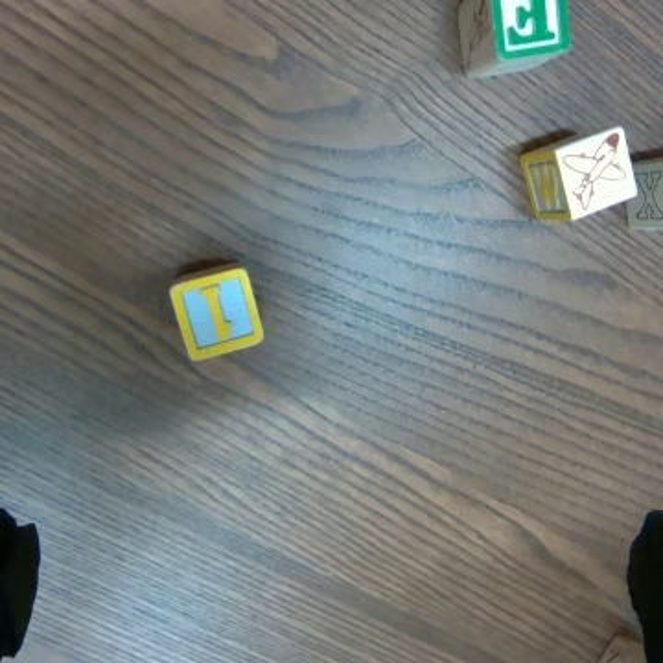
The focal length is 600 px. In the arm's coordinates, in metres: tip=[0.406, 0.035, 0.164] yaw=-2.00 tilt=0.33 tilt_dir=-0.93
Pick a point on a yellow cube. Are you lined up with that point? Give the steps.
Yellow cube: pixel (216, 312)
Spot straight below the gripper: (247, 346)
Gap right in the picture ≈ -0.013 m
Gap up in the picture ≈ 0.019 m
Picture right, in the arm's axes = (cos(yaw), sin(yaw)) = (cos(-2.00), sin(-2.00)) = (-0.416, -0.909)
Picture up, in the arm's axes = (-sin(yaw), cos(yaw)) = (0.909, -0.416)
Move = gap right * picture right + gap up * picture up = -0.013 * (-0.416, -0.909) + 0.019 * (0.909, -0.416) = (0.023, 0.004) m
Target = tip + move = (0.406, 0.035) + (0.023, 0.004) = (0.429, 0.039) m
Length of the move = sqrt(0.023^2 + 0.004^2) = 0.023 m
Lined up (within 0.02 m)? 0.023 >= 0.02, so no
